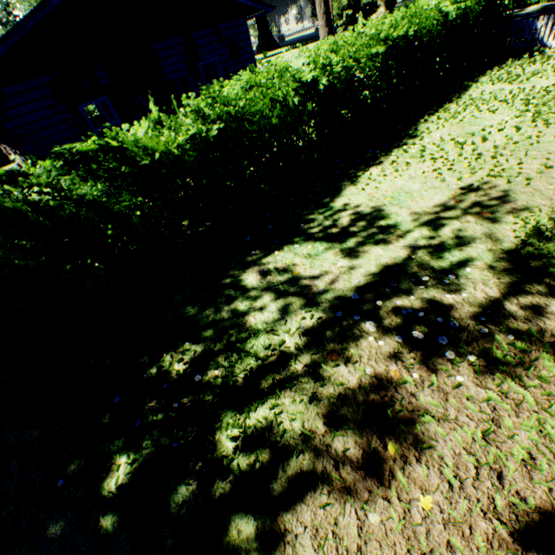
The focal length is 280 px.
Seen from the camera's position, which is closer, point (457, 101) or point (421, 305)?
point (421, 305)

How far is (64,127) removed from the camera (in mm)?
9125

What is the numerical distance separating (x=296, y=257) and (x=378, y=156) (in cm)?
406

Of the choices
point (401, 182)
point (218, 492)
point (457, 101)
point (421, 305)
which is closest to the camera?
point (218, 492)

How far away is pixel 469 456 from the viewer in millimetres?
2346

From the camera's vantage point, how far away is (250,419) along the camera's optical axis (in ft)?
9.74

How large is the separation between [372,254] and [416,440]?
2.67 m

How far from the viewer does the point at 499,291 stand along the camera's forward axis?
11.2 ft

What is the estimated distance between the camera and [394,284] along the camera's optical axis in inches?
153

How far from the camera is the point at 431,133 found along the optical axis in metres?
7.21

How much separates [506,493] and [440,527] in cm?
58

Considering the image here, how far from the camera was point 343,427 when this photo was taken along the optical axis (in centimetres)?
269

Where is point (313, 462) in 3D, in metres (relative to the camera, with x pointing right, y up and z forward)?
(0.33, -1.72, 2.57)

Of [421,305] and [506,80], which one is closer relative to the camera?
[421,305]

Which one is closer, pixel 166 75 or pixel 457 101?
pixel 457 101

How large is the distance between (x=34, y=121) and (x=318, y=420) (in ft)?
38.2

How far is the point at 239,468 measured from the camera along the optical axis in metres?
2.65

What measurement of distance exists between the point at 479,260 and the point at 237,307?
11.5 ft

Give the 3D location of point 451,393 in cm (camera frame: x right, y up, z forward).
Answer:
(170, -113, 271)

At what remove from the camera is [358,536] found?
2.16 metres

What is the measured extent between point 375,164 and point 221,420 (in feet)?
21.0

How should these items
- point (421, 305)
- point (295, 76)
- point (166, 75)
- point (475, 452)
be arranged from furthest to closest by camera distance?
point (166, 75) > point (295, 76) > point (421, 305) > point (475, 452)

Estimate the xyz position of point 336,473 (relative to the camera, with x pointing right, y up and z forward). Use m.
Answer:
(0.52, -1.75, 2.47)
